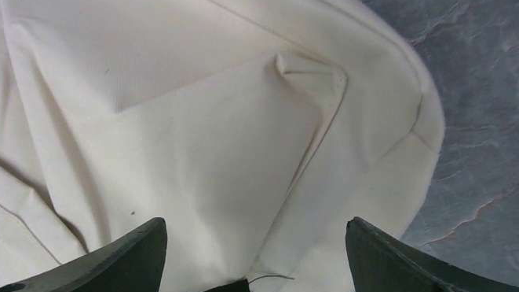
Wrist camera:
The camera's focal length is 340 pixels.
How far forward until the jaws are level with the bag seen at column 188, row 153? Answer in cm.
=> 3.4 cm.
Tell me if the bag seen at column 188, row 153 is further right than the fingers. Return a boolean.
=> False
